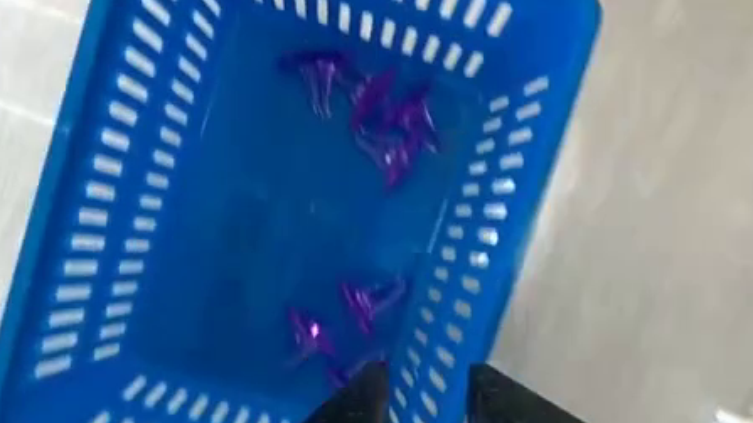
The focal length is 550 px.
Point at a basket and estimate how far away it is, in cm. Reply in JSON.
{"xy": [213, 209], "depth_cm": 18.2}
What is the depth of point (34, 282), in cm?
13.0
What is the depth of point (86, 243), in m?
0.145
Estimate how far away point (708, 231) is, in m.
0.194
